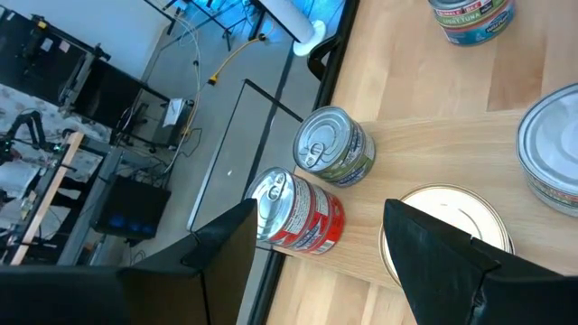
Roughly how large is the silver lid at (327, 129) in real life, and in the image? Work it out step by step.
Physical span ≈ 8.3 cm
Endpoints: (307, 170), (338, 107)
Span in pixels = √((338 − 307)² + (170 − 107)²) = 70 px
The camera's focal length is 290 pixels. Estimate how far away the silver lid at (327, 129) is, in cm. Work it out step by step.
Depth = focal length × physical span / span in pixels = 290 × 8.3 / 70 = 34.4 cm
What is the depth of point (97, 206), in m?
2.30
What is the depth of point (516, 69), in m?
0.34
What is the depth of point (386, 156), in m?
0.36
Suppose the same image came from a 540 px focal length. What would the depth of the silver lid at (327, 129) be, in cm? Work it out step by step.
Depth = focal length × physical span / span in pixels = 540 × 8.3 / 70 = 64.0 cm
